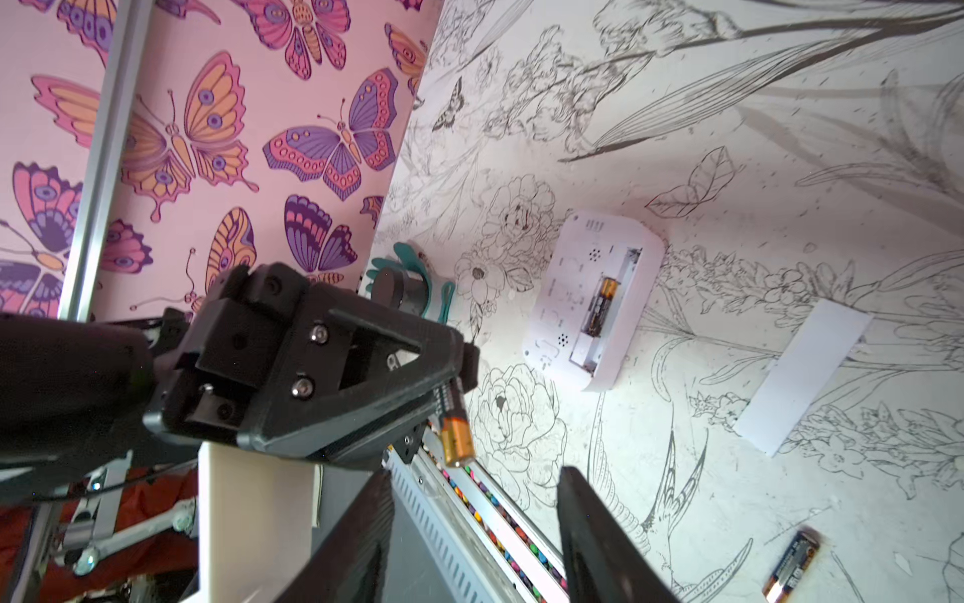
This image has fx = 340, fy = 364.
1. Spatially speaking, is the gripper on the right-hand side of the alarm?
No.
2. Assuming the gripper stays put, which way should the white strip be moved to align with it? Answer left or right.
left
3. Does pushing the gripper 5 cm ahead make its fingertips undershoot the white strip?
Yes.
